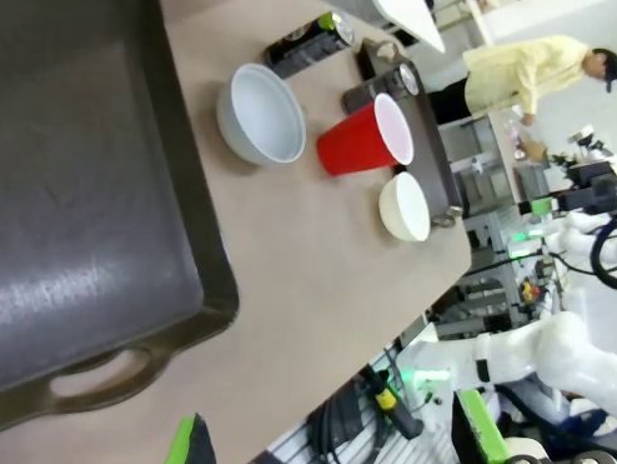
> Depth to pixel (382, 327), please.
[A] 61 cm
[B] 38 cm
A
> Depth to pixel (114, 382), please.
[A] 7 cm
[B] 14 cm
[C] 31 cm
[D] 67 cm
C
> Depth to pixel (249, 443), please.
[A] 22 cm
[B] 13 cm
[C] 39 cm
C
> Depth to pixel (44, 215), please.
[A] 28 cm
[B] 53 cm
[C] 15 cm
A
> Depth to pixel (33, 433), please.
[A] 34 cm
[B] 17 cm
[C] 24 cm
C
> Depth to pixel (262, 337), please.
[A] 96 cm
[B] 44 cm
B
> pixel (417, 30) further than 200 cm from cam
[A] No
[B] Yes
A
